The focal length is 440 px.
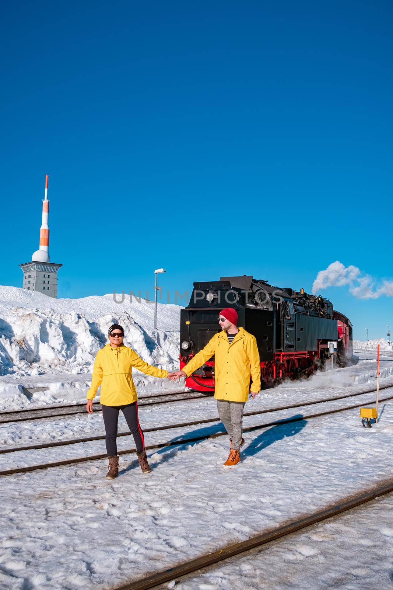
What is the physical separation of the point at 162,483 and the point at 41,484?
1406 millimetres

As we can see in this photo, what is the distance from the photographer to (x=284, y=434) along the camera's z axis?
7641 millimetres

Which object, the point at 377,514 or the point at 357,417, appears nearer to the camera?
the point at 377,514

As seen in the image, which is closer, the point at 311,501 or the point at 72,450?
the point at 311,501

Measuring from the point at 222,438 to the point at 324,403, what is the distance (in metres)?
5.00

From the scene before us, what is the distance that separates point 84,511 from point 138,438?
1.24 meters

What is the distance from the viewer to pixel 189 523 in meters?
3.96

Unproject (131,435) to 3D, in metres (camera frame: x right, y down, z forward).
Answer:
(-1.16, 2.50, 7.86)

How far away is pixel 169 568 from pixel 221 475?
223 cm

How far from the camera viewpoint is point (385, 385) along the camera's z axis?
16172mm

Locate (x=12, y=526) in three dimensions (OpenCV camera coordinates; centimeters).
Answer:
(-165, 207, 396)

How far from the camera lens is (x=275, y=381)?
1521 centimetres

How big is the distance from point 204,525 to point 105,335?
19.5m

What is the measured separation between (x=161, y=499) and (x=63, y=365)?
1458cm

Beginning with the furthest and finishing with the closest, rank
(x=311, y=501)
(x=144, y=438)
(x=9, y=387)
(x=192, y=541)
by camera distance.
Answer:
(x=9, y=387) → (x=144, y=438) → (x=311, y=501) → (x=192, y=541)

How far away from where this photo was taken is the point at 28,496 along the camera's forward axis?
4.76 m

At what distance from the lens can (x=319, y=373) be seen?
18.5m

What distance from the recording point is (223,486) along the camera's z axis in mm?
4945

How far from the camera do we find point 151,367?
5.97 metres

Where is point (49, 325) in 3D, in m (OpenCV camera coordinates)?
(-6.51, 1.36, 19.58)

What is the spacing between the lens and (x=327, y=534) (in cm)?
373

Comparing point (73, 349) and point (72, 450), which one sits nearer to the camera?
point (72, 450)

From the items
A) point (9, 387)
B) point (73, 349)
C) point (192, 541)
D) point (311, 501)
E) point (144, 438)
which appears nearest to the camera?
point (192, 541)
